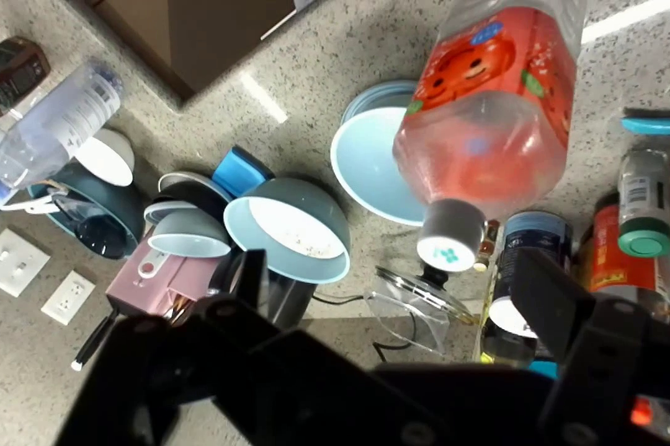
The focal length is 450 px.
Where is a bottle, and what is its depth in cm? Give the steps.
Location: (482, 118)
Endpoints: (402, 120), (568, 141)
Span in pixels = sqrt((568 - 402)^2 + (141 - 120)^2) = 167 px
Real span: about 9.1 cm
Distance = focal length * real span / span in pixels = 450 * 9.1 / 167 = 24.5 cm
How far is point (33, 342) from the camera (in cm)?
103.8
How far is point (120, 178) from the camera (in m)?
0.851
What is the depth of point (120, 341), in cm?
10.2
